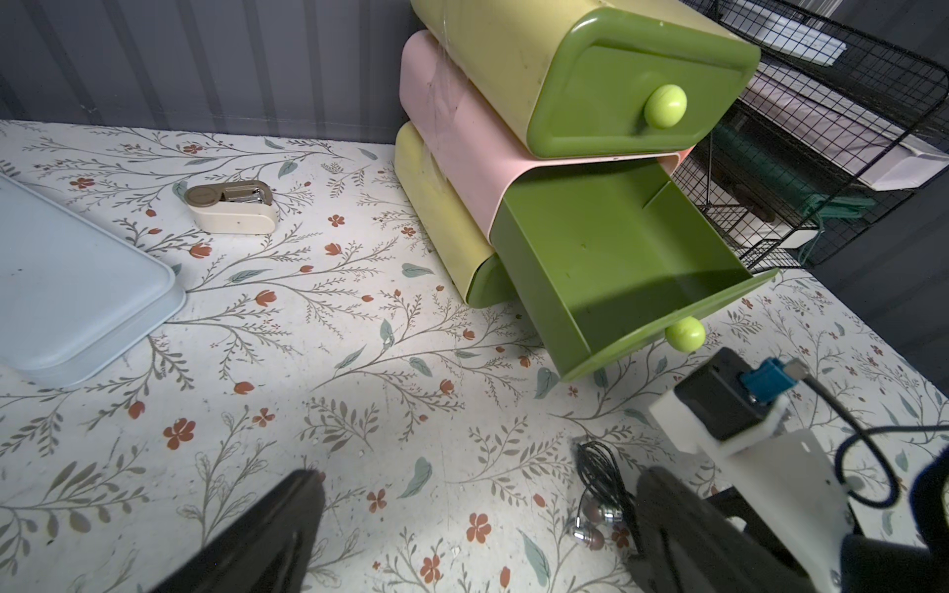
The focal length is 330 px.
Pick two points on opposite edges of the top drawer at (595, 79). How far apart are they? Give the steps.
True size ~ 20.6 cm
Endpoints: (471, 79), (749, 79)
Size in pixels = 749 - 471 = 278 px
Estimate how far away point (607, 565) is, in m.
0.222
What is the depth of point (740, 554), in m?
0.062
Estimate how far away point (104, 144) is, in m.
0.329
